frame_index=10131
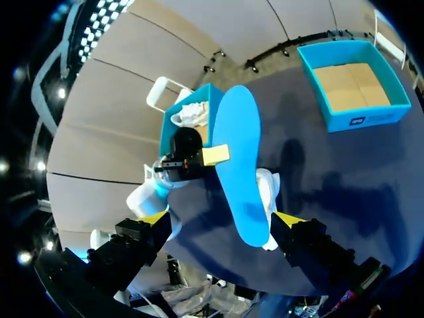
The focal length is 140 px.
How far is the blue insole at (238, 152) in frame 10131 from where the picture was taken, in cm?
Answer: 18.6 cm.
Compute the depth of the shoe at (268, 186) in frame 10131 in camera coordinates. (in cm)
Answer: 39.7 cm.
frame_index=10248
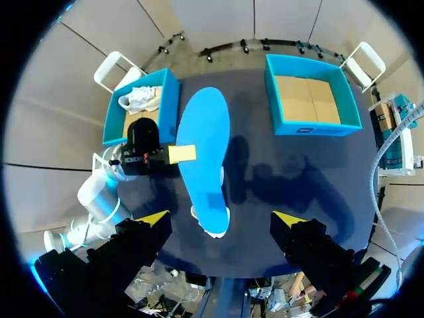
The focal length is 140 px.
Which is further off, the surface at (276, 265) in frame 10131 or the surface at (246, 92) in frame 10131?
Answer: The surface at (276, 265) in frame 10131.
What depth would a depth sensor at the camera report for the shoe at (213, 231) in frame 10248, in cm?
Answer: 25.2 cm.
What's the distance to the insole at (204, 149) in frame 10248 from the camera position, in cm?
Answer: 20.2 cm.
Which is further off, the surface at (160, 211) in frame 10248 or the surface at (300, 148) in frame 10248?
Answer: The surface at (160, 211) in frame 10248.
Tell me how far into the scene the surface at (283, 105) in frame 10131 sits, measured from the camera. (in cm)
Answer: 48.2 cm.
